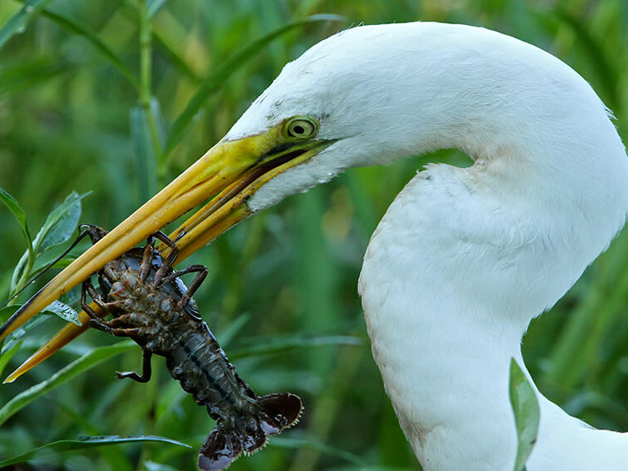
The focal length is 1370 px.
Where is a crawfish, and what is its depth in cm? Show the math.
Pixel: (184, 346)
Edges: (85, 225), (262, 445)
Apparent size = √((262 - 85)² + (445 - 225)²) = 282 px
Physical size ≈ 10.0 cm
Depth = focal length · physical size / apparent size = 1370 · 10.0 / 282 = 48.6 cm
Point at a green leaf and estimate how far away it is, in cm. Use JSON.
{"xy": [80, 447], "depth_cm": 47.1}
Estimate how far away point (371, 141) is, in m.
0.487
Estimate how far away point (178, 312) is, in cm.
48.2
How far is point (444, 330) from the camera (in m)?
0.467
